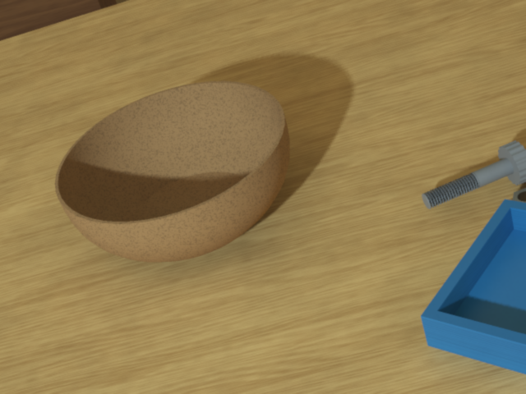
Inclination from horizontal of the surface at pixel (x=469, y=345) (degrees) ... 90°
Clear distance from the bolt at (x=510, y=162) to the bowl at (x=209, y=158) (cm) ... 9.5cm
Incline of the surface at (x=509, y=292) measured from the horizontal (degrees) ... 0°
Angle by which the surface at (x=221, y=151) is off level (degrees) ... 44°
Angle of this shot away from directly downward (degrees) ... 55°
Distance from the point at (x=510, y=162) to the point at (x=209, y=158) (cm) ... 24.0cm
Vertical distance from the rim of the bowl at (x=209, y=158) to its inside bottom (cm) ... 6.3cm
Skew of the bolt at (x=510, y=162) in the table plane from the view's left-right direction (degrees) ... 19°
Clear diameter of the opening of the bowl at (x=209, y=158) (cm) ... 17.1cm
